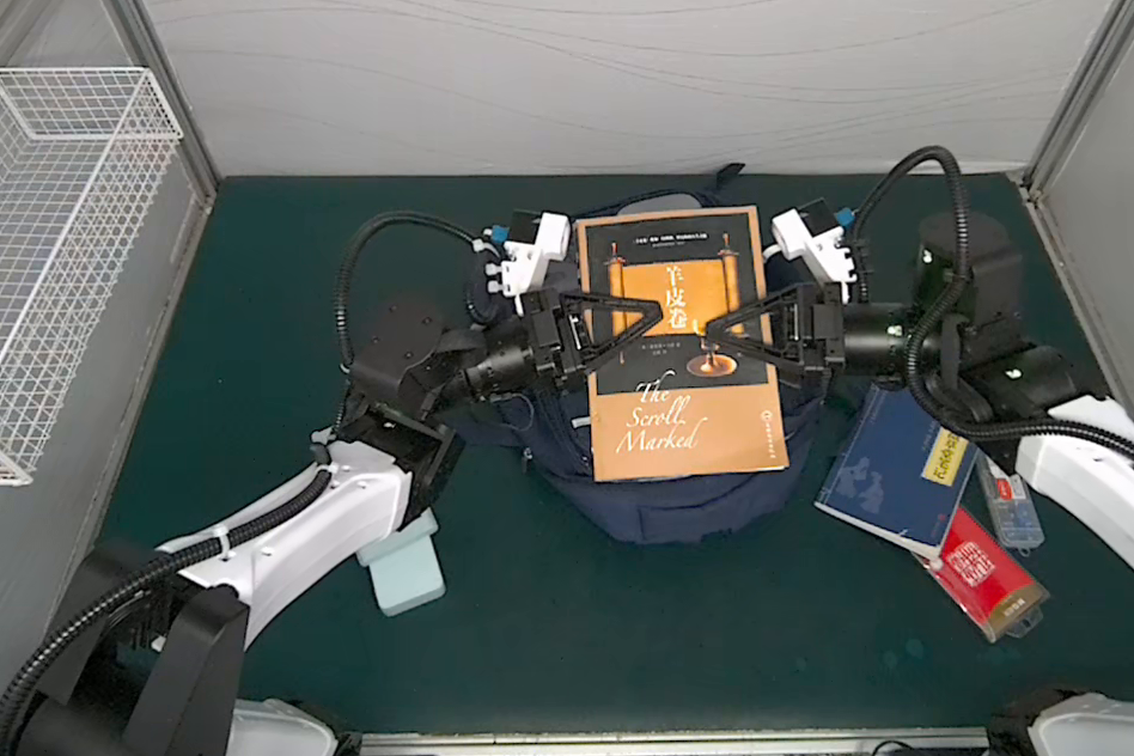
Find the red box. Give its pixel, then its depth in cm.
(989, 583), 88.0 cm
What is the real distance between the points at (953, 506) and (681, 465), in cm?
40.5
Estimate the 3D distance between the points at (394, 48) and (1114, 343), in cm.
99.8
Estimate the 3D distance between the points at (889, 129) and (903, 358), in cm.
65.0
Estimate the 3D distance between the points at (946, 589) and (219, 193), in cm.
105.3
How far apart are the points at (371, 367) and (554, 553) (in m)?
0.409
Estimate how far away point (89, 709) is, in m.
0.432
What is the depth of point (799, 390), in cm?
70.4
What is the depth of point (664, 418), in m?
0.663
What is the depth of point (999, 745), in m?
0.679
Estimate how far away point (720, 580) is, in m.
0.894
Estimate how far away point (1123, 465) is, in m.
0.519
